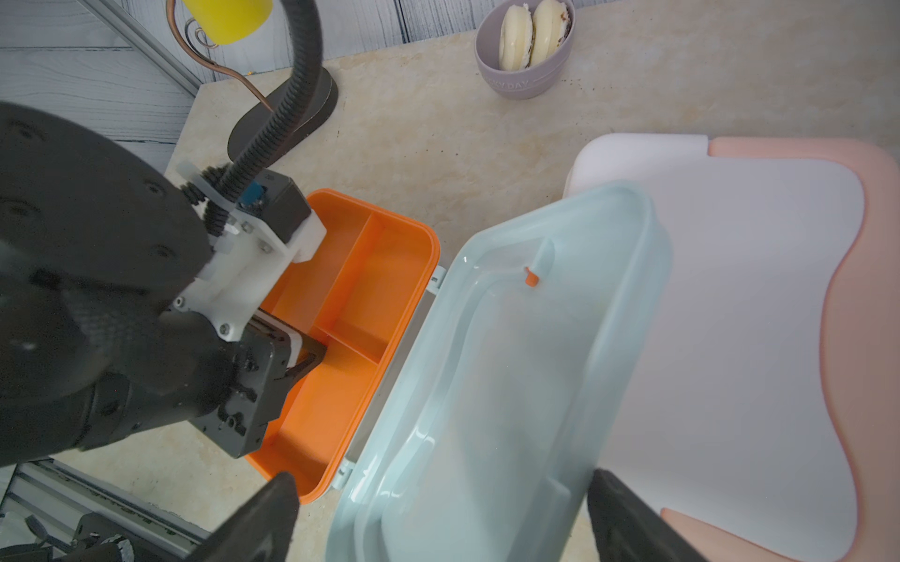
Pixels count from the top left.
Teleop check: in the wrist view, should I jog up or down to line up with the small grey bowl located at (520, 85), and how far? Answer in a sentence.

On the wrist cam picture, the small grey bowl is away from where the fingers aim, vertically, by 12.9cm up.

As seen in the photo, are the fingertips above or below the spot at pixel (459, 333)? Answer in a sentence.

In the photo, the fingertips are below the spot at pixel (459, 333).

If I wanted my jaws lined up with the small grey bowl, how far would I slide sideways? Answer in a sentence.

The TCP must translate sideways to align with the small grey bowl, by 8.6cm right.

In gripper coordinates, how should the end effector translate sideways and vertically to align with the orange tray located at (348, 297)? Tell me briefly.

Move the gripper 8.5cm left and 3.6cm down.

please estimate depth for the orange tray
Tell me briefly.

The orange tray appears at a camera distance of 27.3cm.

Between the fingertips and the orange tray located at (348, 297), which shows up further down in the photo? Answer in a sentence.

In the photo, the fingertips appear further down.

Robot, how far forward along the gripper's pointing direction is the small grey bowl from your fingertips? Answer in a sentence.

For the fingertips to be even with the small grey bowl, the arm must advance 37.3cm.

